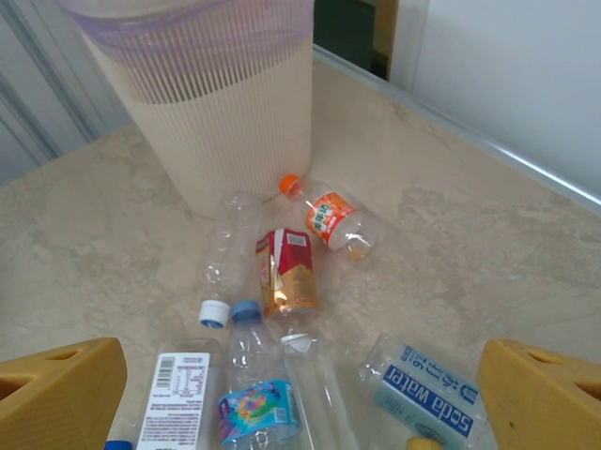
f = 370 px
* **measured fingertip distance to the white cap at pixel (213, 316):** 0.312 metres
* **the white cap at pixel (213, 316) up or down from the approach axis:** down
